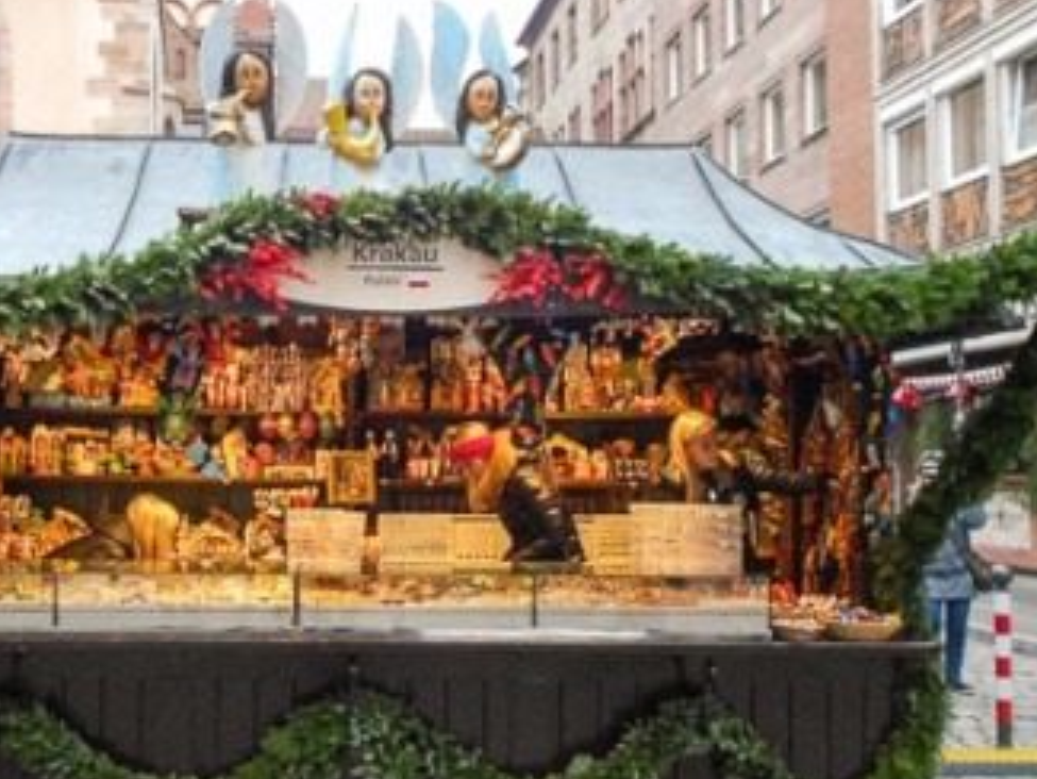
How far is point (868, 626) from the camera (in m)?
5.801
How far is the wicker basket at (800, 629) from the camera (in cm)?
586.3
